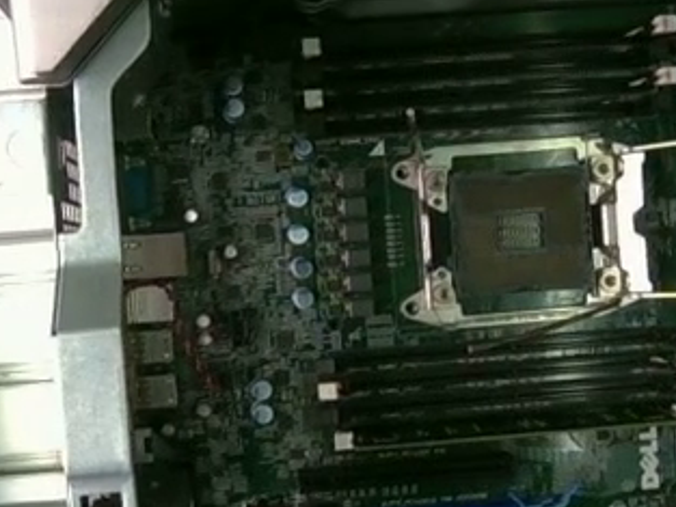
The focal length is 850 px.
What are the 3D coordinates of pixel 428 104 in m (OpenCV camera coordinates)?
(0.037, -0.061, 0.359)

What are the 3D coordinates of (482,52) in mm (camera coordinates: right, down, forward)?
(59, -83, 363)

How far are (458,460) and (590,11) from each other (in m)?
0.19

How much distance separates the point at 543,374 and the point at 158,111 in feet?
0.64

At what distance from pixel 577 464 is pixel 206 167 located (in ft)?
0.66

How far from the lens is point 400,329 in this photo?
35.9 cm

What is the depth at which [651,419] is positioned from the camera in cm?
35.2

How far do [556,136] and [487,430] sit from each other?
125mm

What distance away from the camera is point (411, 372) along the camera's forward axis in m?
0.36

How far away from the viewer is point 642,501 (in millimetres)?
372

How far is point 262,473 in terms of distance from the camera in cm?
35.2

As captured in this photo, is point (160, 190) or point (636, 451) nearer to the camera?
point (160, 190)

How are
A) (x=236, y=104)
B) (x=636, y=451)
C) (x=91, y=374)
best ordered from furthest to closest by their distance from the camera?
1. (x=636, y=451)
2. (x=236, y=104)
3. (x=91, y=374)

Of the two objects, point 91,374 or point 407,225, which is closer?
point 91,374

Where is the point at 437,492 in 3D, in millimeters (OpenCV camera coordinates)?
(41, 101, 361)

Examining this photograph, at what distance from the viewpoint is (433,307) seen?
359mm

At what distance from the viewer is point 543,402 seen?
0.36 m

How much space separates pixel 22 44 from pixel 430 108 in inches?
7.68

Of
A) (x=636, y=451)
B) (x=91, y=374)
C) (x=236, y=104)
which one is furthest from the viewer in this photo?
(x=636, y=451)

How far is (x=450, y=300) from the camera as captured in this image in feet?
1.17

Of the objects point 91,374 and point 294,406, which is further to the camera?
point 294,406

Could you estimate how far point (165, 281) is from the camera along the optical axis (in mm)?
321

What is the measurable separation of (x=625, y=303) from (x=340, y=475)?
0.14m
